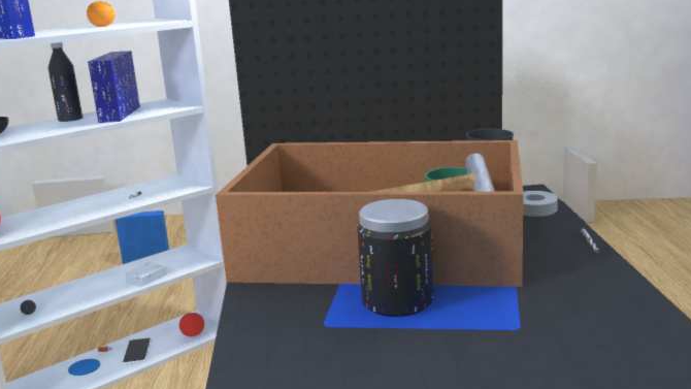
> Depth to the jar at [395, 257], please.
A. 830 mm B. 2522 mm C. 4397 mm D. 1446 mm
A.
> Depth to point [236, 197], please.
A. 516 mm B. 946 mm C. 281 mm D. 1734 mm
B.
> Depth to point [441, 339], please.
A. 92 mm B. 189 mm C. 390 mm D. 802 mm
D.
